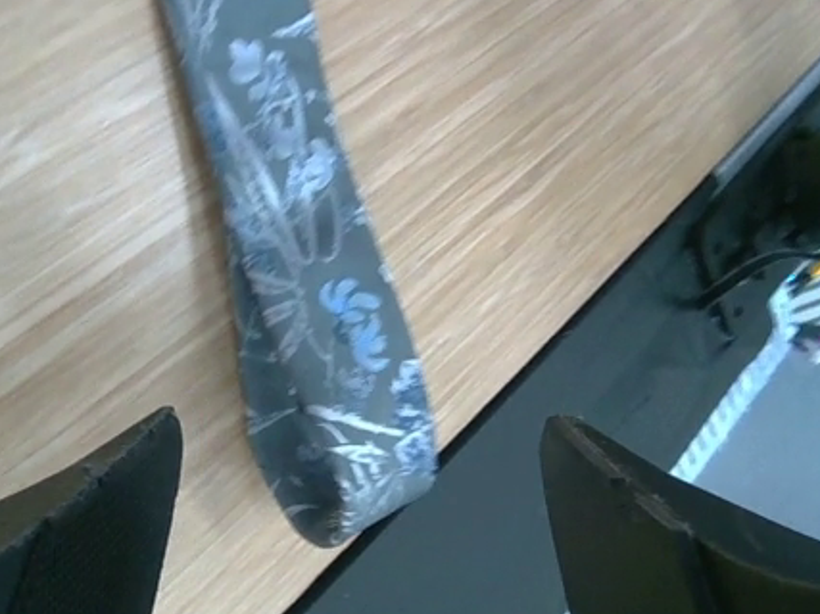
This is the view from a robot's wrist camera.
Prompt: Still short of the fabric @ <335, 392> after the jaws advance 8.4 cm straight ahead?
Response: no

